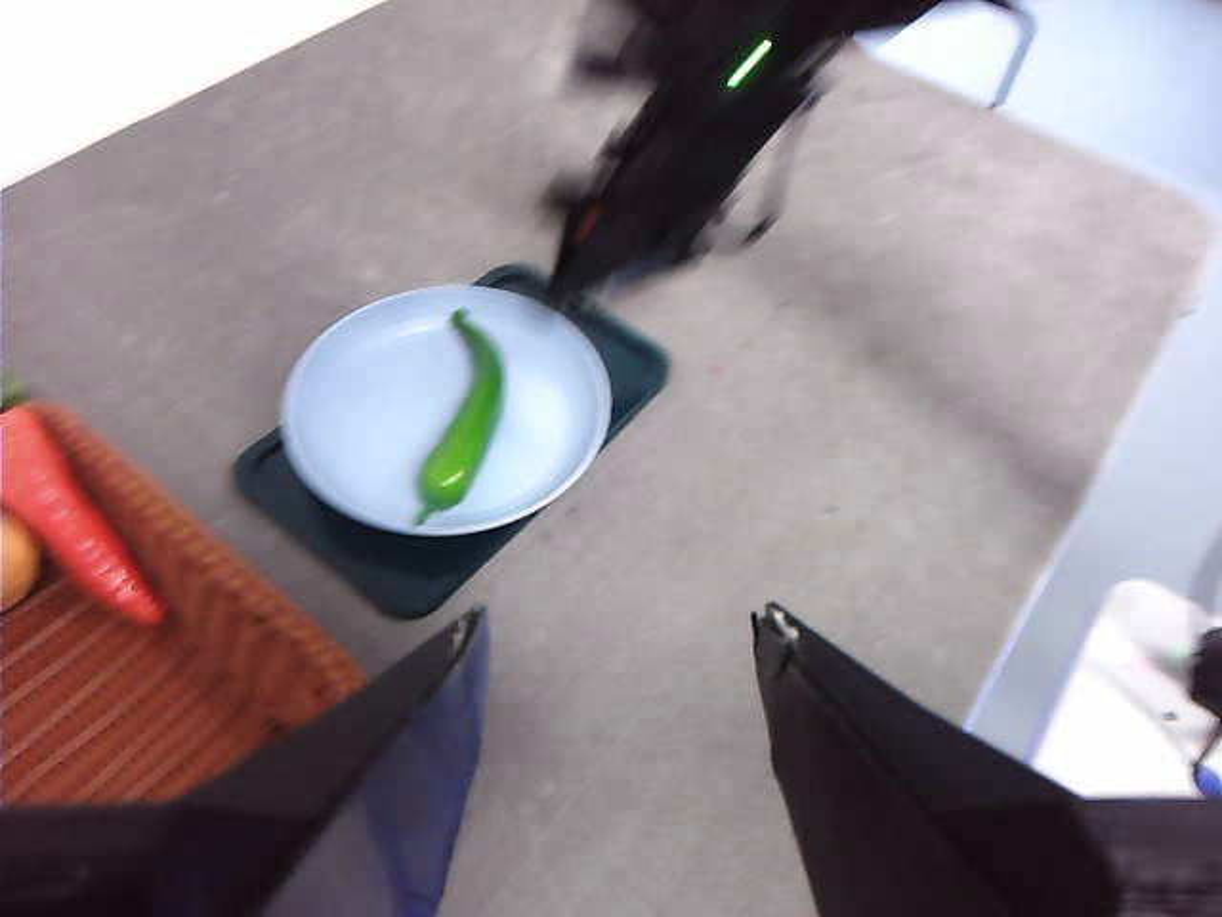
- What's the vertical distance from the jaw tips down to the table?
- Roughly 33.8 cm
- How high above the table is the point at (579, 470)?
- Roughly 1.8 cm
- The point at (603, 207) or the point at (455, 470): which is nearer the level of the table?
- The point at (455, 470)
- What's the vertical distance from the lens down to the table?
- Roughly 46.1 cm
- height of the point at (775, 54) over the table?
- Roughly 25.3 cm
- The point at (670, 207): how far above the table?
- Roughly 17.8 cm
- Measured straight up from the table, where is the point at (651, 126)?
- Roughly 21.3 cm
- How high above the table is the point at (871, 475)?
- Roughly 0.0 cm
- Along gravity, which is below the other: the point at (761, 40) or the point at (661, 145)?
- The point at (661, 145)
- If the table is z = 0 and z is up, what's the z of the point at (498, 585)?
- Roughly 0.0 cm
